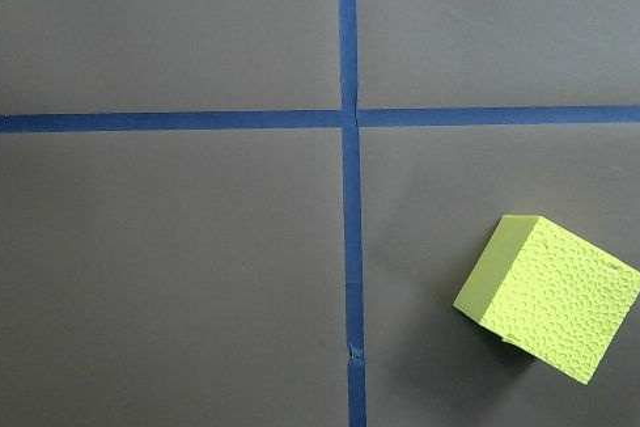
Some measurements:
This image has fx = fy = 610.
Q1. I'm curious how wide the yellow-green block at (x=552, y=299) is.
[A] 19 millimeters [B] 39 millimeters [C] 79 millimeters
A1. [C]

Q2. what is distance of the yellow-green block at (x=552, y=299) to the camera
[A] 1301 millimeters [B] 614 millimeters [C] 290 millimeters [D] 2755 millimeters
A2. [C]

